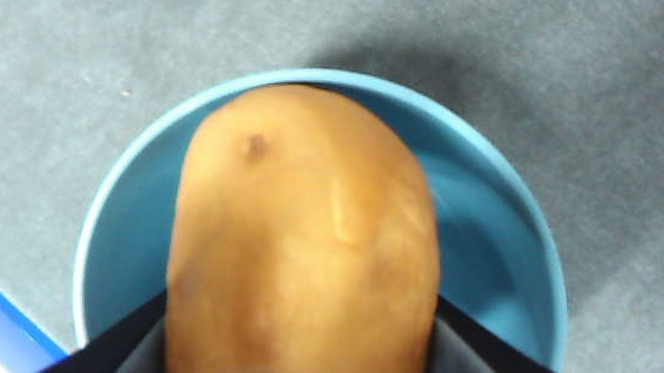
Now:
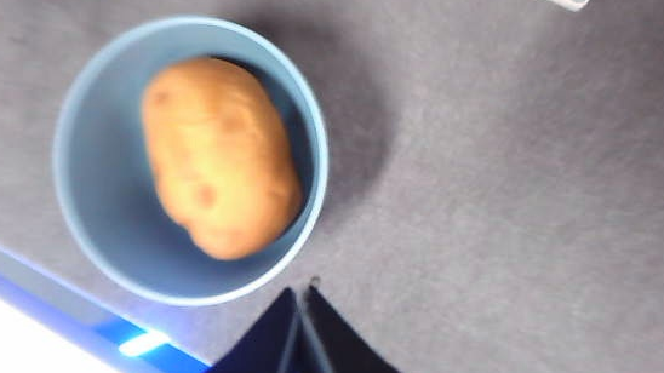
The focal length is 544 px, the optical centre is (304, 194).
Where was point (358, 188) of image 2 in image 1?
hidden
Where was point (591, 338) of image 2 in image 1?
out of view
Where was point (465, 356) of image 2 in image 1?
out of view
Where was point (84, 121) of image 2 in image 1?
[137, 194]
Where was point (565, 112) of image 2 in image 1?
out of view
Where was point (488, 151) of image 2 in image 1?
out of view
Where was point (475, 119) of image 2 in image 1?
out of view
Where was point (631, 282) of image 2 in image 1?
out of view
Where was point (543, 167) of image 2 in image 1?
out of view
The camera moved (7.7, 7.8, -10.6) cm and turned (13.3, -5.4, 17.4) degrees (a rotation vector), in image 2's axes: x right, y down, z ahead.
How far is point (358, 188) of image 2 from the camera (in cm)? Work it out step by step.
Match in image 1: hidden, so can't triangulate
Depth by eye ≈ 27.5 cm
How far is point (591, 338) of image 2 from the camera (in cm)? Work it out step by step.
Match in image 1: out of view, so can't triangulate
Depth by eye ≈ 25.3 cm
